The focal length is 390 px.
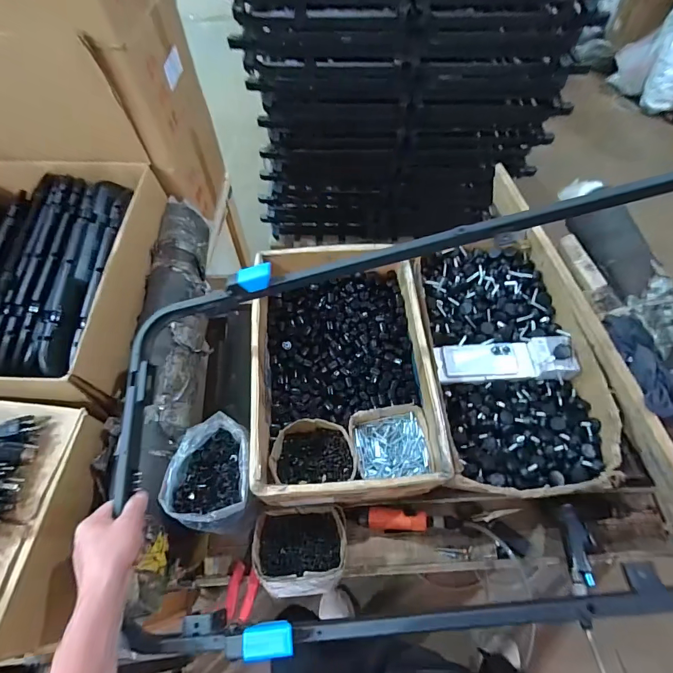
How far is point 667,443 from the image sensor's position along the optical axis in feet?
2.251

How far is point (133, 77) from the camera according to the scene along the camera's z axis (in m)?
0.738

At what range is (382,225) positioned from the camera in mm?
1739

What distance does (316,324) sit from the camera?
93.1cm

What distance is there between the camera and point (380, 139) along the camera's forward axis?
1.425 meters

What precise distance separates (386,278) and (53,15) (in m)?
0.789

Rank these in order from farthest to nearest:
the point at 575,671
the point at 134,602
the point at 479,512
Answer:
the point at 575,671 → the point at 479,512 → the point at 134,602

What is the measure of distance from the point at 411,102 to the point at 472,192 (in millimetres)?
776

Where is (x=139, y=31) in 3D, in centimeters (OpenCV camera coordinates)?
(-38.2, -59.1, 74.7)

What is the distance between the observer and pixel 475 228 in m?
0.581

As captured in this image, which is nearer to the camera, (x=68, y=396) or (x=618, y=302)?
(x=68, y=396)

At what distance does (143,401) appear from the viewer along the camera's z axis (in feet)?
2.071

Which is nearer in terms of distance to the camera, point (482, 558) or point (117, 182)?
point (482, 558)

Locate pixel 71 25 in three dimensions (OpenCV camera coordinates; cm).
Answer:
(-45.9, -53.9, 66.8)

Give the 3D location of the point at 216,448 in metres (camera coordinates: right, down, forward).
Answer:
(-0.218, 0.204, 0.697)

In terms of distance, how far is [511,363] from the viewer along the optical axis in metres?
0.873

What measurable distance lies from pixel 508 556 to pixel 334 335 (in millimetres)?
570

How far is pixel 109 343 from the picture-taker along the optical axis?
2.412 feet

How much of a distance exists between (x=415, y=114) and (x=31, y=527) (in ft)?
4.917

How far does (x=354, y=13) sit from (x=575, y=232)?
87.1 centimetres

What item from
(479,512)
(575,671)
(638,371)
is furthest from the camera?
(575,671)

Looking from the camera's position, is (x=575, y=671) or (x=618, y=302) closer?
(x=618, y=302)

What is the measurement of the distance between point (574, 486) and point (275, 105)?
54.74 inches
